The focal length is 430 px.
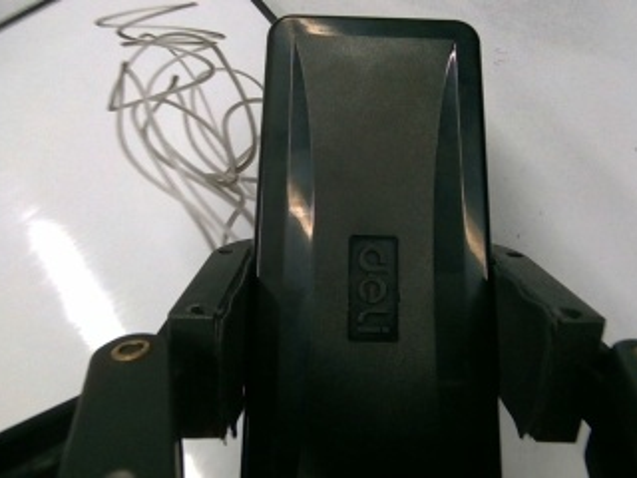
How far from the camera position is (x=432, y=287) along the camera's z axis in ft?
0.249

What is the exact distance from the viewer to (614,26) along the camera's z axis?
0.161 metres

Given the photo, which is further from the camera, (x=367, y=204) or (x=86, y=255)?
(x=86, y=255)

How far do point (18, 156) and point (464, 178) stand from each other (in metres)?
0.146

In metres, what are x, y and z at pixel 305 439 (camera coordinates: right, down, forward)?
(-0.002, 0.032, 0.070)

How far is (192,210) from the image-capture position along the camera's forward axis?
0.456 ft

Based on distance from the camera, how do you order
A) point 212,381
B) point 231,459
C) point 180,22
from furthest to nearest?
point 180,22, point 231,459, point 212,381

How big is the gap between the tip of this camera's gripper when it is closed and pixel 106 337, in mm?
77

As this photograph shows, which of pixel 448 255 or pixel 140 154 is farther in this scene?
pixel 140 154

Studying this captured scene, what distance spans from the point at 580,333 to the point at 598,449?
0.71 inches

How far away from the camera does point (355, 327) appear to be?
73 mm

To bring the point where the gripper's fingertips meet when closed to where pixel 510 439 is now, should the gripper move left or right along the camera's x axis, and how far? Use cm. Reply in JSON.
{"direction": "right", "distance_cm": 4.0}

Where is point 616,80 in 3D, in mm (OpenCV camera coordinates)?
(107, -57, 154)

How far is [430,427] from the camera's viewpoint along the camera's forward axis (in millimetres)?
70

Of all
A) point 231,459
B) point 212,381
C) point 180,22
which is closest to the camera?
point 212,381

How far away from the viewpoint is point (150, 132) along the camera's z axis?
14.8cm

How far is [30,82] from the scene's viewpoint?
155 millimetres

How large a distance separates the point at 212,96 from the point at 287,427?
11.8 cm

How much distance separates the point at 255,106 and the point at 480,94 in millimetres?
85

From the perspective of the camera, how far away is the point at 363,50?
0.087m

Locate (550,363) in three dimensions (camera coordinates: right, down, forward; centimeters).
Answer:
(3.4, 1.8, 6.3)

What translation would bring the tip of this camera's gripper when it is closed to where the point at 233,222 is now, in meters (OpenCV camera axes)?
(-0.036, -0.014, 0.025)

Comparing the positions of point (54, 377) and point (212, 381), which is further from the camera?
point (54, 377)

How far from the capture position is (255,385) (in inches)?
2.90

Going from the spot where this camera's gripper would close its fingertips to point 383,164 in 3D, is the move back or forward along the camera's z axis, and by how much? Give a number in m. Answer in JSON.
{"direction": "back", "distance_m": 0.031}

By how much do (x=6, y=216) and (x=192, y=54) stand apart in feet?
0.273

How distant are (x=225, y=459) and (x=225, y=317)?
0.061m
